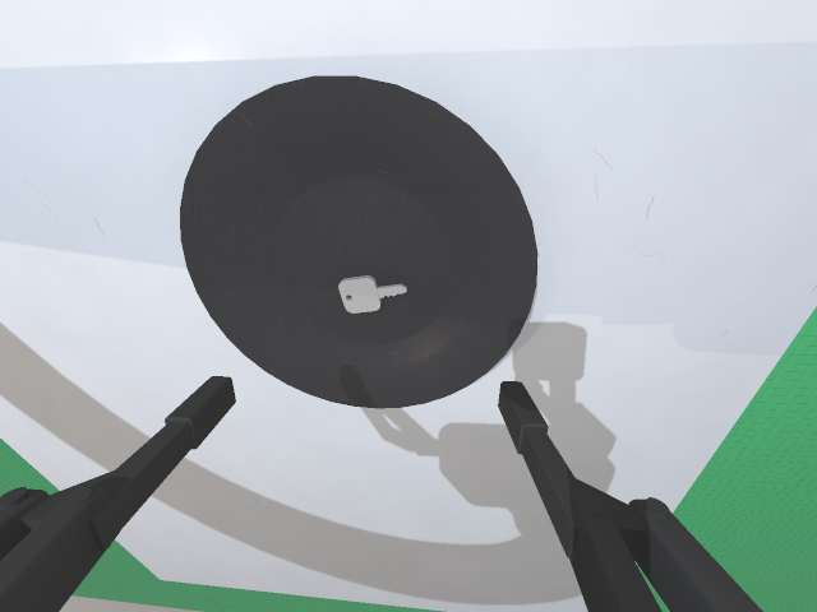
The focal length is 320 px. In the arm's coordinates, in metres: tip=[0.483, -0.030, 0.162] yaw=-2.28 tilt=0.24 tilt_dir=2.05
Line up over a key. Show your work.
Key: pixel (365, 293)
Spot straight below the gripper: (394, 292)
Gap right in the picture ≈ -0.018 m
Gap up in the picture ≈ -0.002 m
Picture right, in the arm's axes = (cos(yaw), sin(yaw)) = (cos(-2.28), sin(-2.28)) = (-0.651, -0.759)
Picture up, in the arm's axes = (-sin(yaw), cos(yaw)) = (0.759, -0.651)
Move = gap right * picture right + gap up * picture up = -0.018 * (-0.651, -0.759) + (-0.002) * (0.759, -0.651) = (0.010, 0.015) m
Target = tip + move = (0.483, -0.030) + (0.010, 0.015) = (0.493, -0.015) m
Length of the move = sqrt(0.010^2 + 0.015^2) = 0.018 m
Lined up before moving (within 0.02 m)? 0.018 < 0.02, so yes
